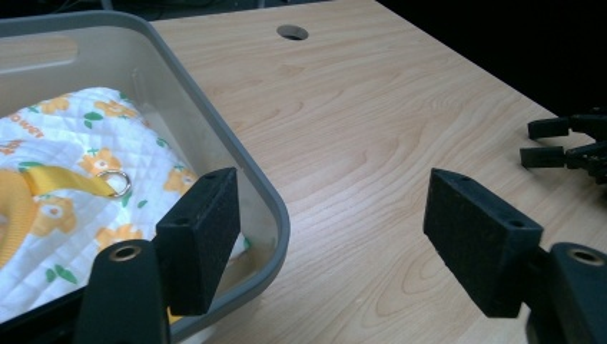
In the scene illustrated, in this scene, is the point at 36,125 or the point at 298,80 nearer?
the point at 36,125

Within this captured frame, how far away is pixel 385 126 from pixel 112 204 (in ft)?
0.934

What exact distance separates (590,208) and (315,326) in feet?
1.108

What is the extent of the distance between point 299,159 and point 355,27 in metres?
0.330

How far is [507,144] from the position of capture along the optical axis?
0.389 metres

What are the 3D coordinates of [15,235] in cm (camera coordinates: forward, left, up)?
(15.3, 14.3, -3.1)

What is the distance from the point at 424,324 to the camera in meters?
0.226

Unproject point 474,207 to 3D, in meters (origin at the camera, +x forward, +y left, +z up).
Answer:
(0.076, -0.042, -0.009)

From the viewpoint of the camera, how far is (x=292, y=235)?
0.829 ft

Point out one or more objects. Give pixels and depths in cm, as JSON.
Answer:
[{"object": "yellow strap", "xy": [60, 184], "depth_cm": 18.5}]

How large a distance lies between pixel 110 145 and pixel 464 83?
469 mm

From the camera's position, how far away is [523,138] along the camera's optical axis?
15.90 inches

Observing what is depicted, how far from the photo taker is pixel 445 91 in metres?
0.444

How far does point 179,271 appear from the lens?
7.0cm

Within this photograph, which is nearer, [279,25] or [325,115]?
[325,115]

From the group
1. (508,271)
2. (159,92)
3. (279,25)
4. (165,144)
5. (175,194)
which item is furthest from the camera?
(279,25)

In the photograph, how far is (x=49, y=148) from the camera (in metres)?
0.208

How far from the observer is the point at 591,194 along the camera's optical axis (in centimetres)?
35.4
